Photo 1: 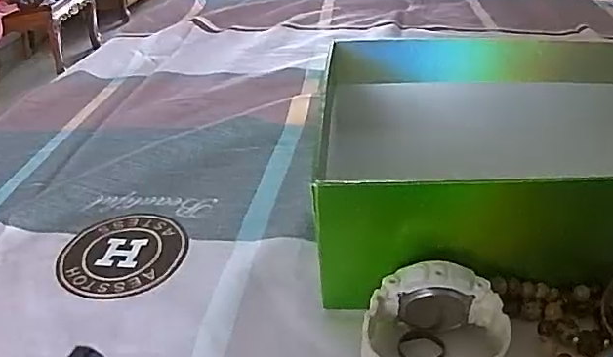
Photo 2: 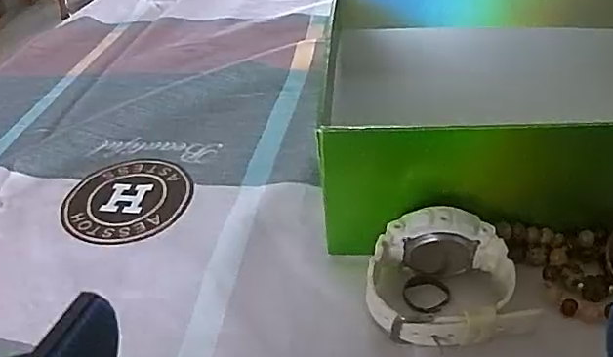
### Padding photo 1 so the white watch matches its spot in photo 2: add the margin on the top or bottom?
bottom

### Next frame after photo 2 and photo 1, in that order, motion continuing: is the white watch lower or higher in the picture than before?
lower

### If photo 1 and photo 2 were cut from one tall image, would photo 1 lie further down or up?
up

